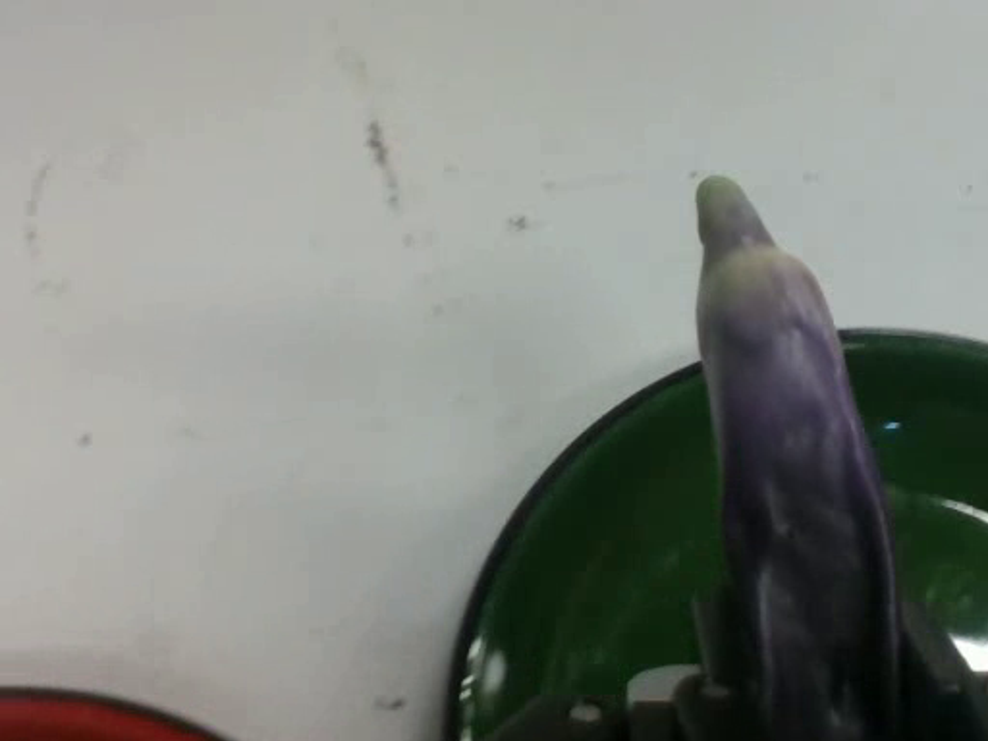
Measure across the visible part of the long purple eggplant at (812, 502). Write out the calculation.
True size ≈ 2.1 cm
Edge pixels: (723, 511), (883, 495)
Size in the image = √((883 − 723)² + (511 − 495)²) = 161 px
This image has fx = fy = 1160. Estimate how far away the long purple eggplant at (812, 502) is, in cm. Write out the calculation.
Depth = focal length × true size / size in the image = 1160 × 2.1 / 161 = 15.1 cm
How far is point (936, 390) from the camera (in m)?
0.32
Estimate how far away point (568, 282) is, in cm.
37.2
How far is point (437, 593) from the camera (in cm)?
32.8
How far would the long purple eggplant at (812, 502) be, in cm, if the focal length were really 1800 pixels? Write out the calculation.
Depth = focal length × true size / size in the image = 1800 × 2.1 / 161 = 23.5 cm
